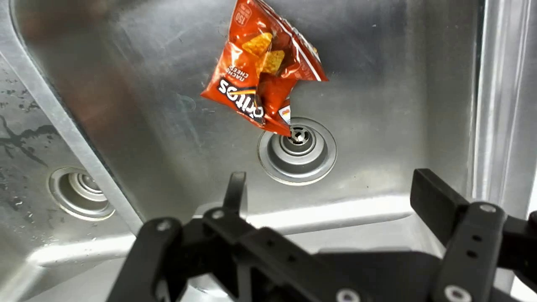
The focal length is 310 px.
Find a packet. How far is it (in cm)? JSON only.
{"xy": [269, 58], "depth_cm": 30.8}
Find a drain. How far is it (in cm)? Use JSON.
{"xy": [297, 156], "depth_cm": 48.1}
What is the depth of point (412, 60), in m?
0.351
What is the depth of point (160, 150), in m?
0.425
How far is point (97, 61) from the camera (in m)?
0.337
